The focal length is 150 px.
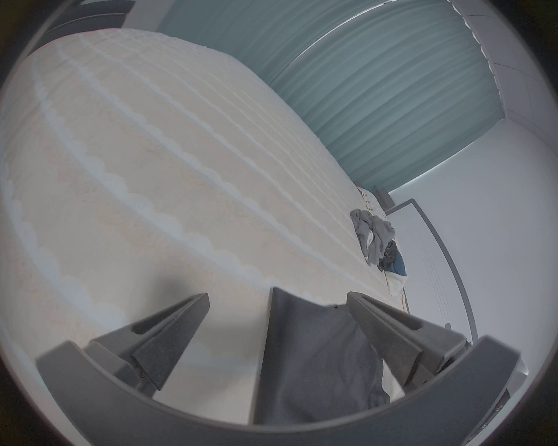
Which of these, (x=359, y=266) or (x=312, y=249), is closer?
(x=312, y=249)

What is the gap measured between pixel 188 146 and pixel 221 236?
0.375ft

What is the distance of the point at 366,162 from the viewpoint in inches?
54.16

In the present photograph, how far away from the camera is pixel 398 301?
661mm

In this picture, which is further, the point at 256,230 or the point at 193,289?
the point at 256,230

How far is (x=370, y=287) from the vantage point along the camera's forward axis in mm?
381

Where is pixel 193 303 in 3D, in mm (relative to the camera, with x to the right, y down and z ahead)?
(-47, 44, 71)

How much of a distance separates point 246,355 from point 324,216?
29.6 cm

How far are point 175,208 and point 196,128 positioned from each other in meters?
0.13

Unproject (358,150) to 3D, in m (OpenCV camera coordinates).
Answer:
(0.798, -0.733, 1.310)

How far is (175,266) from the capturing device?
0.10m

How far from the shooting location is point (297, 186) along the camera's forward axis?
0.989ft

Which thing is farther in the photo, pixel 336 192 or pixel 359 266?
pixel 336 192

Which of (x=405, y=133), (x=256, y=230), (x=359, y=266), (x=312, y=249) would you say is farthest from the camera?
(x=405, y=133)

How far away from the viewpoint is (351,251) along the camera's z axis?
0.37 meters

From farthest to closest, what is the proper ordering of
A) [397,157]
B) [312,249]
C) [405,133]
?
[397,157], [405,133], [312,249]

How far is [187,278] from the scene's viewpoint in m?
0.10

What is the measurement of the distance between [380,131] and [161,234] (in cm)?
171.6

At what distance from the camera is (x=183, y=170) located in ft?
0.43

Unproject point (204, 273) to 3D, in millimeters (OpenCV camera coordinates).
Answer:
(-59, 40, 110)

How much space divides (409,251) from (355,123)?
1.21 metres

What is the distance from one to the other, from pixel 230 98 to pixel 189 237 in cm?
35.2

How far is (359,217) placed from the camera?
540 mm
